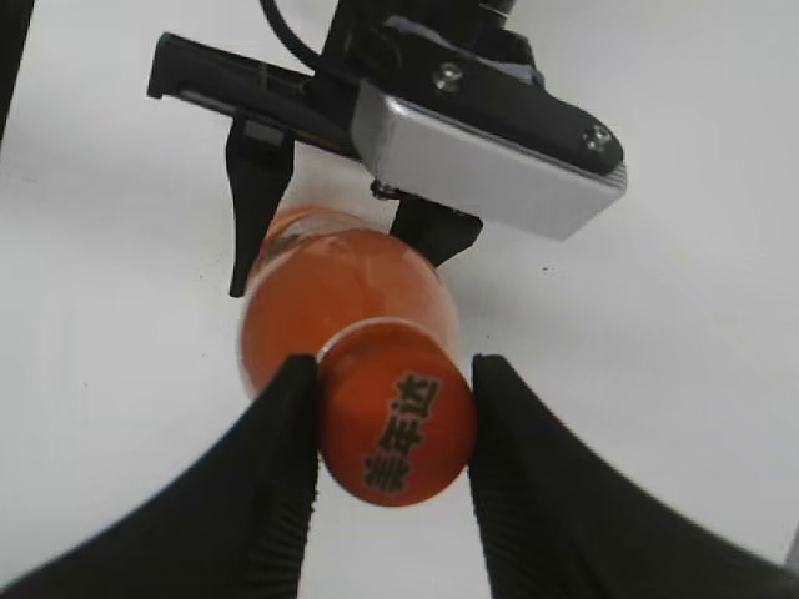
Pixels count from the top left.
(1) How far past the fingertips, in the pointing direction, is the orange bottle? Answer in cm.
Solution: The orange bottle is 2.7 centimeters ahead.
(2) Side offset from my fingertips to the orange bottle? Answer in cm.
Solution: Approximately 1.2 centimeters to the left.
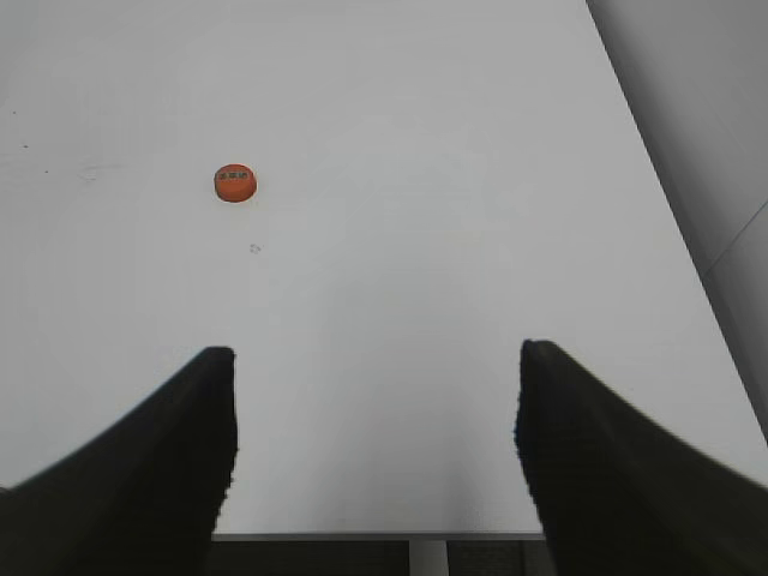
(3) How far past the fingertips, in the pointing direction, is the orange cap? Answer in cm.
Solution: The orange cap is 31.1 centimeters ahead.
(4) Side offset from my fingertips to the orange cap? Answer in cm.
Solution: Approximately 9.8 centimeters to the left.
